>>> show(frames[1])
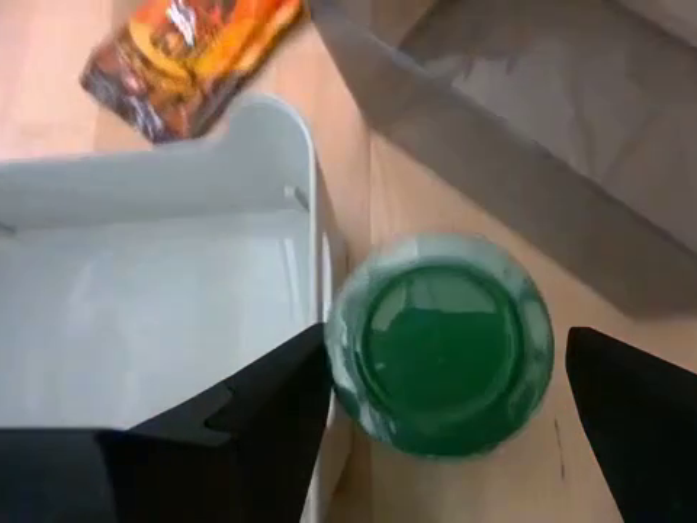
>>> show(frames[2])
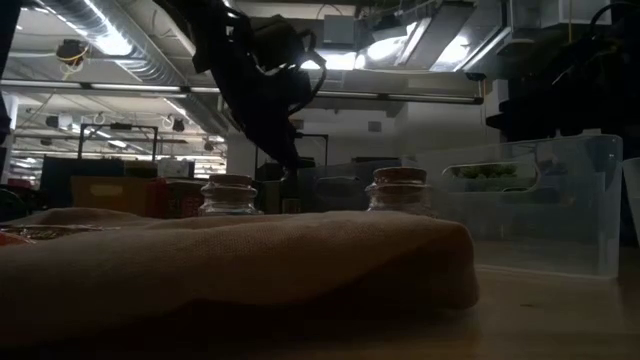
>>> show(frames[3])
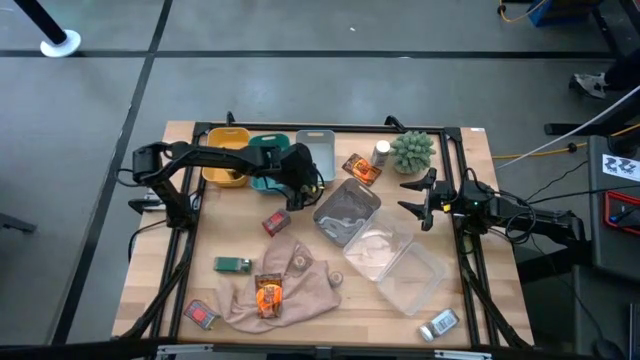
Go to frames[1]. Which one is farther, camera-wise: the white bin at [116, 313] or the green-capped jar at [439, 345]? The white bin.
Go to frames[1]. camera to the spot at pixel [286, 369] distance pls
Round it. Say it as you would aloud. Three inches.
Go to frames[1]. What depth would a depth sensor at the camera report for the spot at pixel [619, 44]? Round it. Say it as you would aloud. Eight inches.
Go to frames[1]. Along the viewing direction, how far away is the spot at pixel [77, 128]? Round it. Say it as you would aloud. Ten inches.
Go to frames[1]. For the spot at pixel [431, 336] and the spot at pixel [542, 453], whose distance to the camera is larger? The spot at pixel [542, 453].
